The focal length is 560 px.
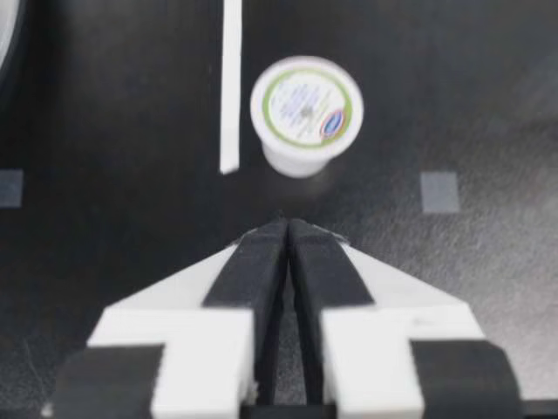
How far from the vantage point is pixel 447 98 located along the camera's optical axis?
293 millimetres

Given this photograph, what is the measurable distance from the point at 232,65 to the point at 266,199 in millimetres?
75

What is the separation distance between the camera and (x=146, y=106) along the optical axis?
0.280 metres

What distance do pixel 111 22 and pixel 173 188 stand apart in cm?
9.9

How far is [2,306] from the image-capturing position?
0.249m

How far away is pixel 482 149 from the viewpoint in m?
0.286

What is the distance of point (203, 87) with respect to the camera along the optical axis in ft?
0.935

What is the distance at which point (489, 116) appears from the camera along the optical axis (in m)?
0.292

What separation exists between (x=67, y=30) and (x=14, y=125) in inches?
2.26

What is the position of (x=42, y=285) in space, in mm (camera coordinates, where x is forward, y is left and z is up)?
(253, 116, -36)

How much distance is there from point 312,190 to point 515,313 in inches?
4.46

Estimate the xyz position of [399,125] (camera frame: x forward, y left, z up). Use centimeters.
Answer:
(28.7, -5.3, 4.2)

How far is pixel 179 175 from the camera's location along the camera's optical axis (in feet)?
0.889

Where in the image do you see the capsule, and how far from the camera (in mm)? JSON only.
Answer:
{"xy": [305, 113], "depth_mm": 245}

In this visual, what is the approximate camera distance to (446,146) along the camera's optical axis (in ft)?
0.936
